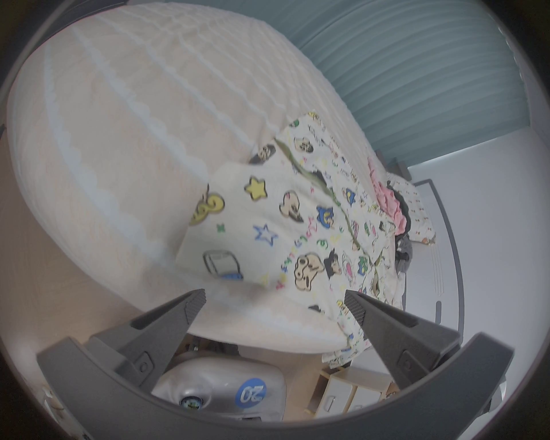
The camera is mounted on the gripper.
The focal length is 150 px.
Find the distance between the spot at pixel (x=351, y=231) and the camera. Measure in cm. Approx. 29.9 centimetres
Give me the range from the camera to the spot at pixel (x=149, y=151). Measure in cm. Approx. 9.9 centimetres
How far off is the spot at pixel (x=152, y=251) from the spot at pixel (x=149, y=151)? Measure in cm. Approx. 8.6 centimetres
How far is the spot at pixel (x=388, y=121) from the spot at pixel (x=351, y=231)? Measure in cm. Approx. 156.3 centimetres
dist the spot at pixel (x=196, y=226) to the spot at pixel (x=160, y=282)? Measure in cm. Approx. 5.5 centimetres
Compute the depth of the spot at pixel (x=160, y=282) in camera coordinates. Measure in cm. Approx. 9.5 centimetres
